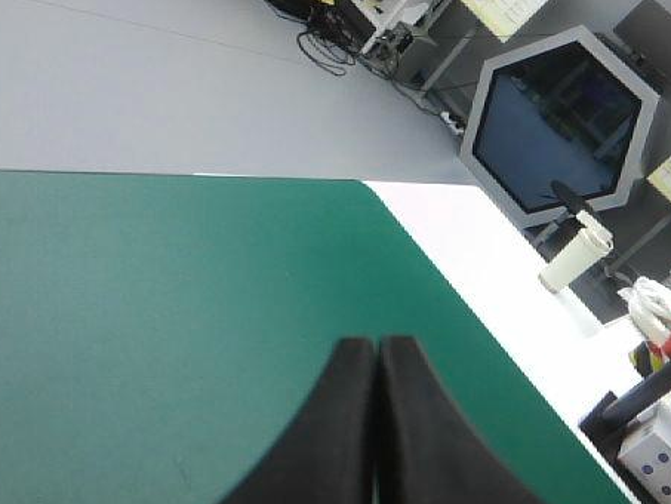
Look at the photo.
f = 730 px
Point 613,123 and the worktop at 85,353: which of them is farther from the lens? point 613,123
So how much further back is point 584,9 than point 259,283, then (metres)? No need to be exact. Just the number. 3.9
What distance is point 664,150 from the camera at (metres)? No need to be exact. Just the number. 4.4
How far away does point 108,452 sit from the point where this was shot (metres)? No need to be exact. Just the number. 0.5
